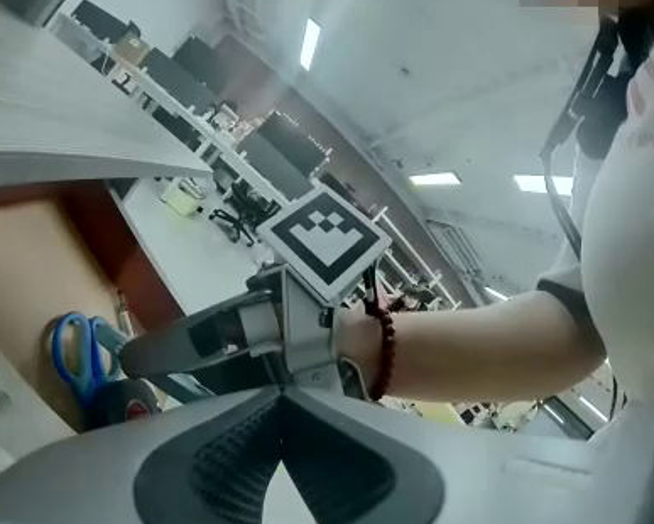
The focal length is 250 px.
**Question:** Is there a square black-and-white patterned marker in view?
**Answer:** Yes, there is.

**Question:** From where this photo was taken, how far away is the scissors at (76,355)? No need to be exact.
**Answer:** About 128 millimetres from the camera.

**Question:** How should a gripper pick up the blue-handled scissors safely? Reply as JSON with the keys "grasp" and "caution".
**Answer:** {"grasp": "hold them by the blue handles", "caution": "keep the blades closed and pointed away from people"}

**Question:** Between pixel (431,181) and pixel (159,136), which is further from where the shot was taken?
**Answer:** It's pixel (431,181).

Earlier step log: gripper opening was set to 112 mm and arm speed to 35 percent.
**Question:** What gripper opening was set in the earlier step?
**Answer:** 112 mm

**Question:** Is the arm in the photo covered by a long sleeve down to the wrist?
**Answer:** No, the forearm is bare.

